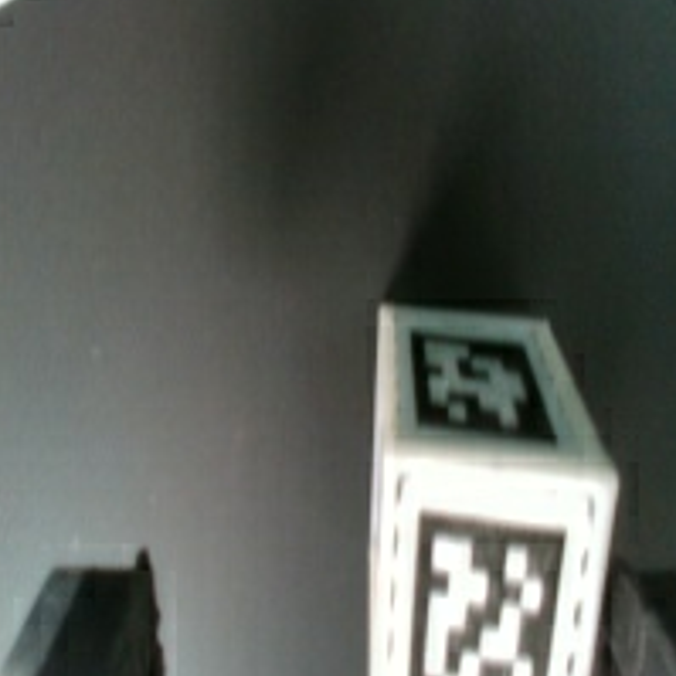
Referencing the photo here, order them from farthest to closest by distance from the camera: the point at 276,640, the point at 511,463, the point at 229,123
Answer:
the point at 276,640, the point at 229,123, the point at 511,463

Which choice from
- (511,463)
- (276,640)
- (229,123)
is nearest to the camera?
(511,463)

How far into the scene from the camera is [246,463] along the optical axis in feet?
0.350

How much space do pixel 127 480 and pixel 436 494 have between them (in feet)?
0.218

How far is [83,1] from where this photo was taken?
0.296ft

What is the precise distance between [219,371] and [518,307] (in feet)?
0.185

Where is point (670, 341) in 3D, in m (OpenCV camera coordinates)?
(0.061, 0.000, 0.098)

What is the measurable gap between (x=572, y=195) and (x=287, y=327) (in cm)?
5.3

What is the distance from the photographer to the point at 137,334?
10.2cm

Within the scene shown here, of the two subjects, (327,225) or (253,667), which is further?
(253,667)

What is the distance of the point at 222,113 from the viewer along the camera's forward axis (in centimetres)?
9.3

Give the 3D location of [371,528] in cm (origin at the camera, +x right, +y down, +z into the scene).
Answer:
(0.7, 2.1, 10.8)

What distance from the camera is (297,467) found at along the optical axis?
106mm

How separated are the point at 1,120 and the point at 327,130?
0.188ft

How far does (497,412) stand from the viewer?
7.9 centimetres

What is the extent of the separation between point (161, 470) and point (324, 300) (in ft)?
0.127

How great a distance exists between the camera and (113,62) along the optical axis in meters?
0.092

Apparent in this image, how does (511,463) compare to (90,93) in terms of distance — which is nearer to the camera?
(511,463)

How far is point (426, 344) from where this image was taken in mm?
91

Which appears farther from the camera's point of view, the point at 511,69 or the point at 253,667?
the point at 253,667

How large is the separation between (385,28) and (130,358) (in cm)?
5.8

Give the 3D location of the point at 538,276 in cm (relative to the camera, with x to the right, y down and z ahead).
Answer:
(3.6, -0.6, 9.6)

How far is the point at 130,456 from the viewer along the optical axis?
0.108 meters
